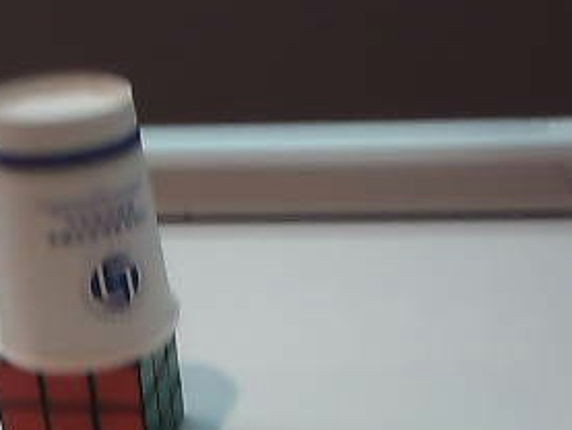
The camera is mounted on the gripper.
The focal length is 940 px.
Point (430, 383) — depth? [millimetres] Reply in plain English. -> Seen from the camera, point (430, 383) lies at a depth of 433 mm.
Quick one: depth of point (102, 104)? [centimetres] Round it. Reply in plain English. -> Along the camera's viewing axis, point (102, 104) is 31 cm out.
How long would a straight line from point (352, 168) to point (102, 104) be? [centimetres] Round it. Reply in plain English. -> In the real scene, point (352, 168) and point (102, 104) are separated by 38 cm, point to point.
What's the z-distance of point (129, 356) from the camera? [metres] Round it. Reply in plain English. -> The z-distance from the camera to point (129, 356) is 0.34 m.
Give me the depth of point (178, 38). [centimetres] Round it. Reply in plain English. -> Point (178, 38) appears at a camera distance of 67 cm.
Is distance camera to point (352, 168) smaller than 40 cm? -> No.
